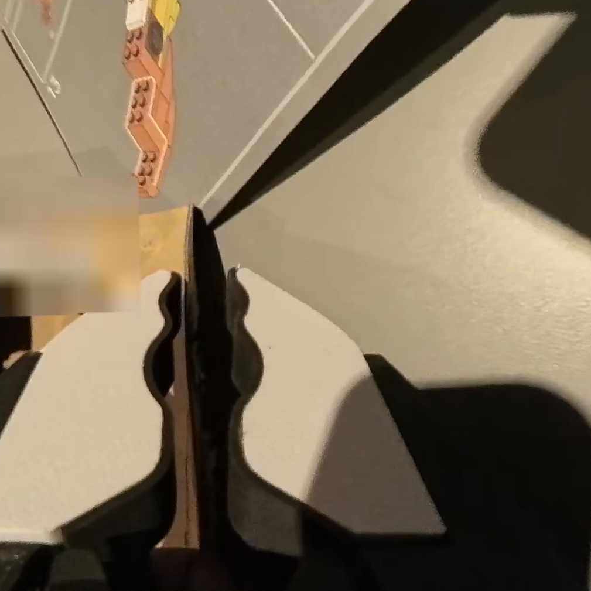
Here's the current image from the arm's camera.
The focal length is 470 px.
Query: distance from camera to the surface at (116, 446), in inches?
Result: 2.7 inches
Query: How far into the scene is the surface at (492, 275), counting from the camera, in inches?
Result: 4.9 inches
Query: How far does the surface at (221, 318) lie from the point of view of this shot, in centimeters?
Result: 15.3 centimeters
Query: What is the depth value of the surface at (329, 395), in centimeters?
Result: 8.7 centimeters
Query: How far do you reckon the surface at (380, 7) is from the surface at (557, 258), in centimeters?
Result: 6.7 centimeters
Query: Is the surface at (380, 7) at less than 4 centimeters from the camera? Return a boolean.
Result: False
